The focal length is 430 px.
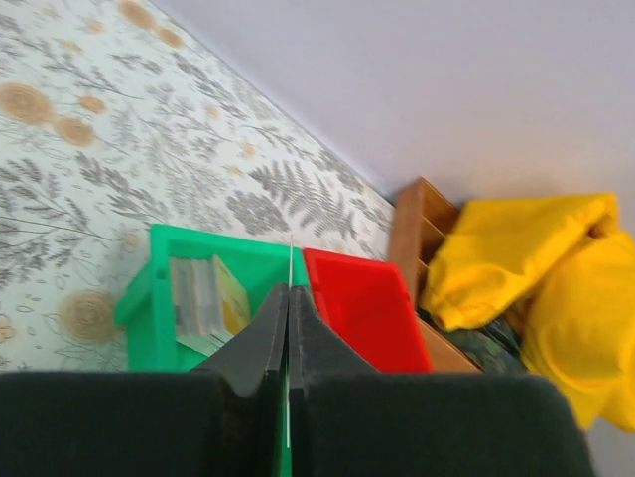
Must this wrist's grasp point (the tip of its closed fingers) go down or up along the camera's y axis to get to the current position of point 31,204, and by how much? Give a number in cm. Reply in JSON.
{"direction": "up", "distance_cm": 4.5}

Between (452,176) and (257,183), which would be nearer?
(257,183)

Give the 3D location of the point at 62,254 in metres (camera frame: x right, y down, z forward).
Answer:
(-0.179, 0.012, 0.289)

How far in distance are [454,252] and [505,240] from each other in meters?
0.06

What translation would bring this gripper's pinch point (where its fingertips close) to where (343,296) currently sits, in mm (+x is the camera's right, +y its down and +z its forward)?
(34, 36, 266)

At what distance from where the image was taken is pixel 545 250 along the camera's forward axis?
482mm

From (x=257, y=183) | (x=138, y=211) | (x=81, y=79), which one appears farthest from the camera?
(x=257, y=183)

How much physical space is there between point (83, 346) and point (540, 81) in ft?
1.77

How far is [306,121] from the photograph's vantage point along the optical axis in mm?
597

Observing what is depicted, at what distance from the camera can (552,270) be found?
50.5 cm

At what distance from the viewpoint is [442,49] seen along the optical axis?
0.50m

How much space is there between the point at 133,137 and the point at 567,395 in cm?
53.4

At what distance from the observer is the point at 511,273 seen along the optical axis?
46.7 cm

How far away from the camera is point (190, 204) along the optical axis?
0.39 m

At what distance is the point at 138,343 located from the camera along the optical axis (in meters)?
0.26

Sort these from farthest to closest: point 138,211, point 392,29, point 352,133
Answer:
point 352,133 > point 392,29 > point 138,211

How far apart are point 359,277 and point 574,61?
35.3 cm

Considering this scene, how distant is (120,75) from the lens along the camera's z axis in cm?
40.8

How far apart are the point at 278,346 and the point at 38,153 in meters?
0.31

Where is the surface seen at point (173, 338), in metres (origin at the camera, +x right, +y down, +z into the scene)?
(-0.080, 0.055, 0.230)

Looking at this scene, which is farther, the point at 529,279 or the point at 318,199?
the point at 318,199

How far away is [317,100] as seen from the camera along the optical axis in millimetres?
572

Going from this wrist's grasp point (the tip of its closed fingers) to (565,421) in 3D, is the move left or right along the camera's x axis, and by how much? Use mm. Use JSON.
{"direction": "right", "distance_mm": 28}

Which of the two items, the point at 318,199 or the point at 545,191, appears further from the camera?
the point at 545,191

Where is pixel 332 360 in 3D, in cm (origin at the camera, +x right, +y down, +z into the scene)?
(0.3, 2.4, 8.6)

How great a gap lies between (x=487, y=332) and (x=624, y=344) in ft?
0.43

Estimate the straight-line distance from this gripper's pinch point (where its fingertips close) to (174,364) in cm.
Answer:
11.2
